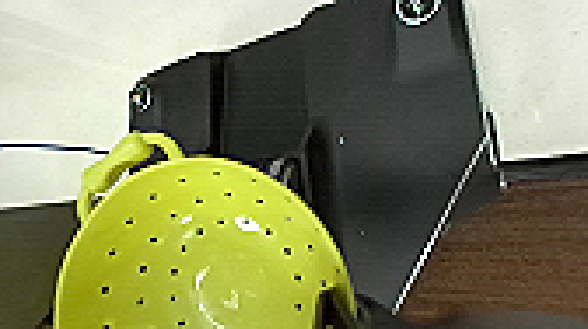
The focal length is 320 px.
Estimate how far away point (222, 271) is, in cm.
13.9
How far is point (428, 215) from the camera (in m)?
0.379
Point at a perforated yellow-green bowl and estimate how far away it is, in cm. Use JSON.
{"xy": [204, 253], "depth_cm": 14.0}
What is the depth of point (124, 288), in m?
0.126
